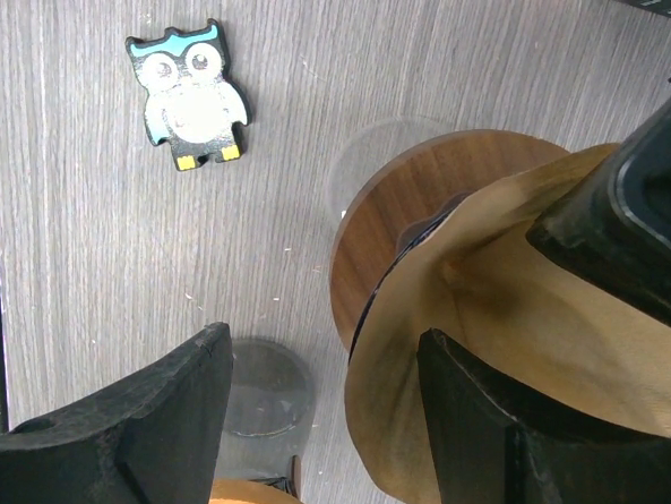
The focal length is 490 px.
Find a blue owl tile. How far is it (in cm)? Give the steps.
Pixel: (194, 102)
Edges: (145, 107), (232, 86)
Span in pixels = sqrt((232 - 145)^2 + (107 - 86)^2) = 89 px
True span: about 4.7 cm
Depth = focal length * true span / span in pixels = 490 * 4.7 / 89 = 25.9 cm
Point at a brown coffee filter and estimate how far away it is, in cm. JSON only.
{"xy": [474, 285], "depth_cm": 15.0}
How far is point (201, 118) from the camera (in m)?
0.258
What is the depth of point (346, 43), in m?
0.265
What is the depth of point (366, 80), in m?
0.273
